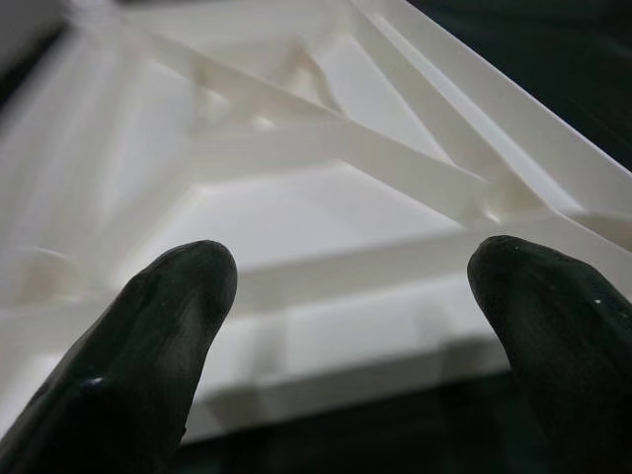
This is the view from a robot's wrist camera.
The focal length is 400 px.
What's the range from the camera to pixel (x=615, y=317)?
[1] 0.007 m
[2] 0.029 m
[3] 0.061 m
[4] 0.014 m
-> 3
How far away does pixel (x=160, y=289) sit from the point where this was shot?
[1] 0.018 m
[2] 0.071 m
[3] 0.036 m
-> 2
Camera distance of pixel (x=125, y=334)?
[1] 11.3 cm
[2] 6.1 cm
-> 2
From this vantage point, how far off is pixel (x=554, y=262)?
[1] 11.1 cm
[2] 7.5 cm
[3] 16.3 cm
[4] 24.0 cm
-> 2
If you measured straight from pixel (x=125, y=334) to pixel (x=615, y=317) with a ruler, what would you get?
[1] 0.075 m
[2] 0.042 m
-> 1
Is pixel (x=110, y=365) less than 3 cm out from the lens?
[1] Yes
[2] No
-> 2
